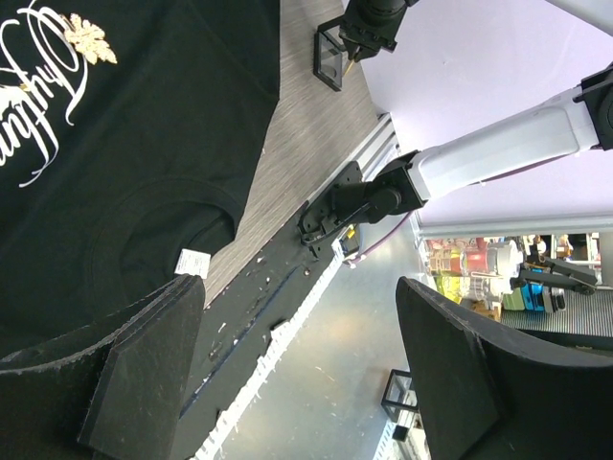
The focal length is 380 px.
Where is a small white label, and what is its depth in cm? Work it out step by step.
Location: (194, 261)
Edge pixels: (177, 260), (209, 267)
Apparent span = √((209 − 177)² + (267 − 260)²) = 33 px
Physical span ≈ 3.1 cm
Depth = focal length × physical span ÷ apparent span = 380 × 3.1 ÷ 33 = 35.7 cm
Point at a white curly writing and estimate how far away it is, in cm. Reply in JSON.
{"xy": [38, 105], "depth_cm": 27.2}
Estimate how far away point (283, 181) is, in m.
0.504
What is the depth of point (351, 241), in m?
0.638
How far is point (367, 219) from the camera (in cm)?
54.5
